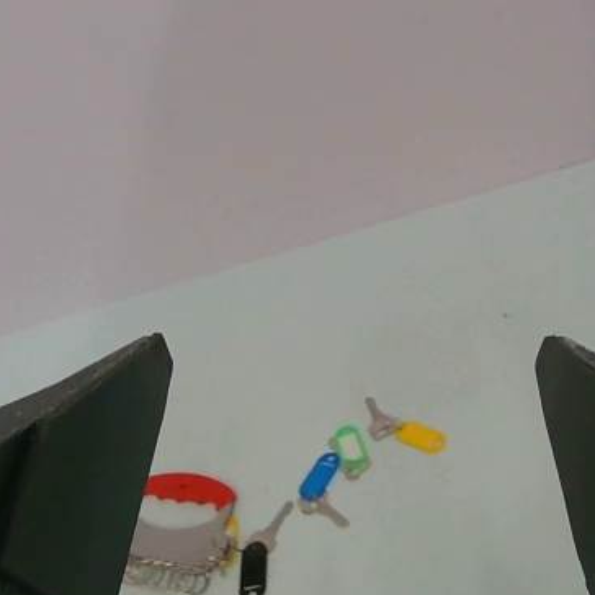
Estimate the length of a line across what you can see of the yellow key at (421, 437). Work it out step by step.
Physical size ≈ 4.2 cm
Edges: (400, 428), (444, 447)
Size in pixels = sqrt((444 - 400)^2 + (447 - 428)^2) = 48 px
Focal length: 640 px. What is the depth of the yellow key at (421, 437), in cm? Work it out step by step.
Distance = focal length * physical size / size in pixels = 640 * 4.2 / 48 = 56.0 cm
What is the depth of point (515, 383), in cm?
55.8
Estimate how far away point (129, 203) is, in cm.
81.2
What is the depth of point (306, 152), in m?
0.777
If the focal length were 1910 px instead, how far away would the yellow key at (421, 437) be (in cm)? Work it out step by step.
Distance = focal length * physical size / size in pixels = 1910 * 4.2 / 48 = 167.1 cm
